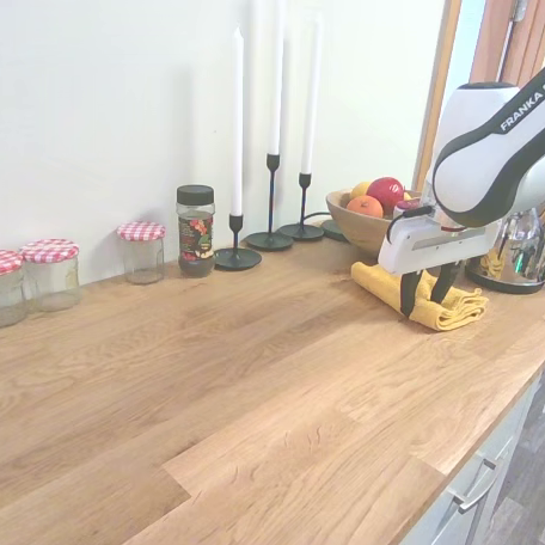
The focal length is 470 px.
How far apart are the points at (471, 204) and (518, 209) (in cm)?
6.2
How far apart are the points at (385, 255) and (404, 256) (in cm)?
2.6
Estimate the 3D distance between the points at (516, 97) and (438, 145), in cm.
16.7
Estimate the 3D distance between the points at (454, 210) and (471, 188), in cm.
3.3
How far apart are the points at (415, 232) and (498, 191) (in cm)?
17.1
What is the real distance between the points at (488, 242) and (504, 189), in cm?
27.2
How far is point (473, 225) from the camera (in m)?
0.511
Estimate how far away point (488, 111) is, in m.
0.549
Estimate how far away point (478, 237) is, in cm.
69.9
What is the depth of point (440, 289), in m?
0.760
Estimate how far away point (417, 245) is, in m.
0.655
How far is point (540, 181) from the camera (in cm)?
49.3
